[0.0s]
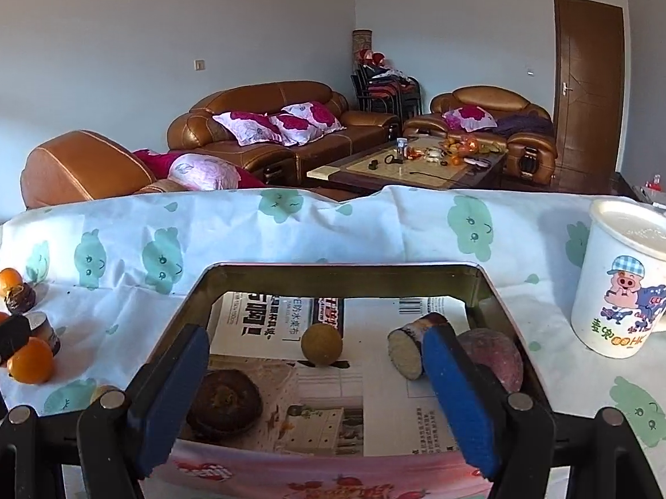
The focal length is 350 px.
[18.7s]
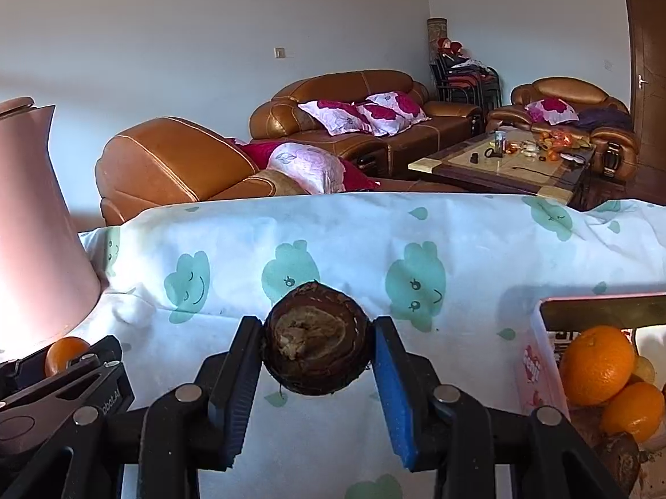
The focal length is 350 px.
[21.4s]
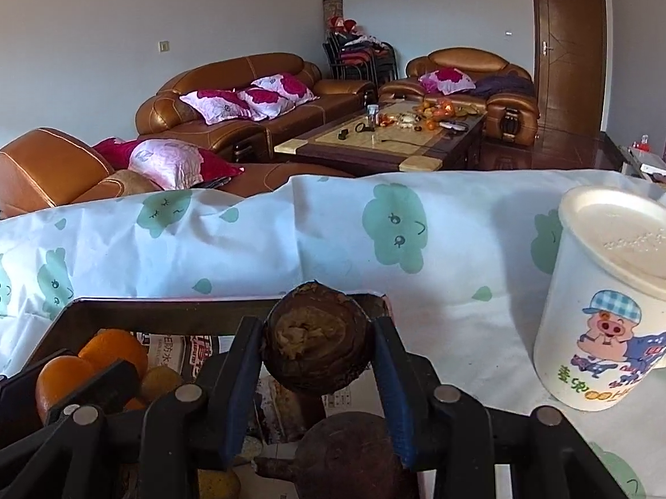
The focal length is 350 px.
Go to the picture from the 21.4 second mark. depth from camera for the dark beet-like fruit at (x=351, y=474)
Around 9.4 cm.

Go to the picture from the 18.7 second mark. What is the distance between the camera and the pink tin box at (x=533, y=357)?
That's 15.3 cm.

